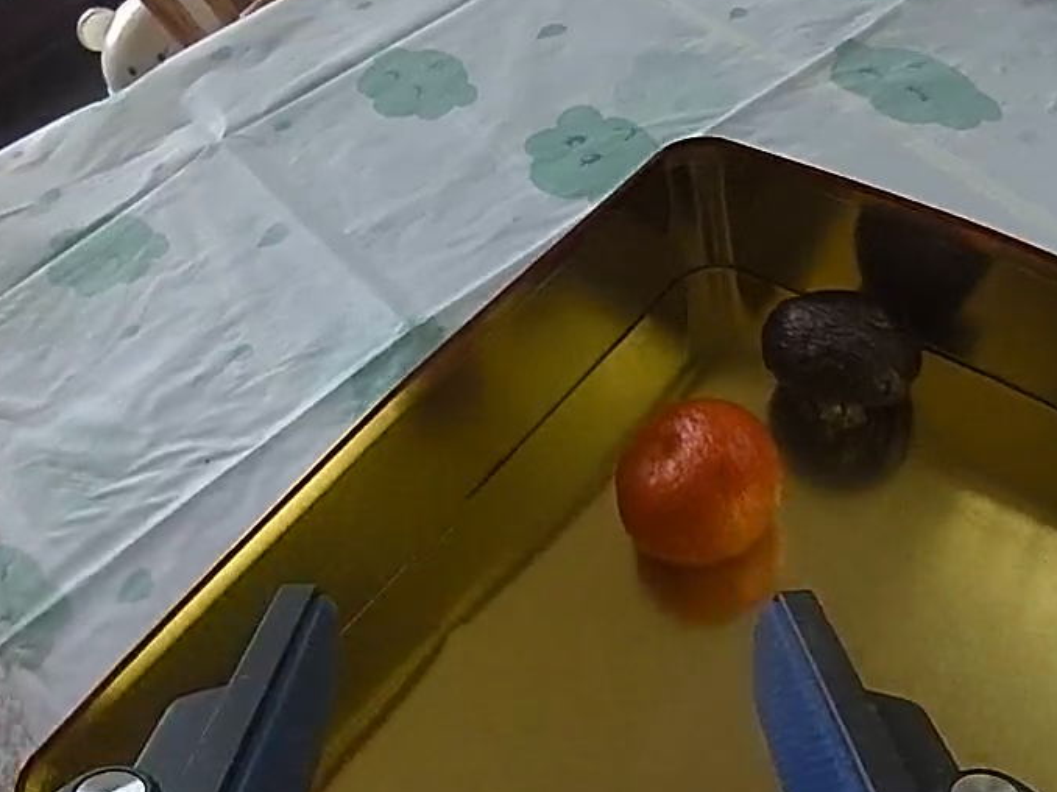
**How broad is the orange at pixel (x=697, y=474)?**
About 0.036 metres, judging by the image.

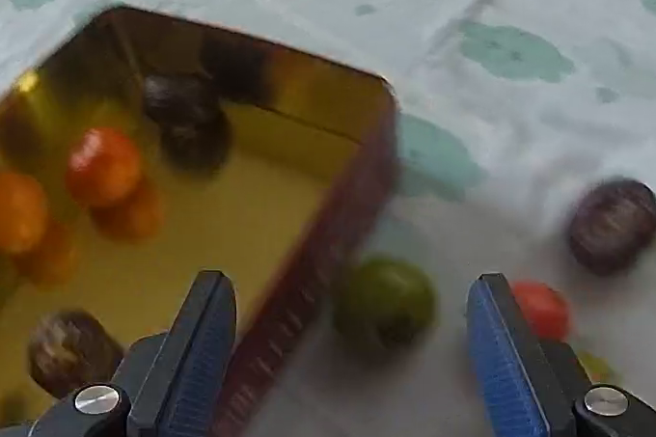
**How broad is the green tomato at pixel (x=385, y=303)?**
About 0.035 metres, judging by the image.

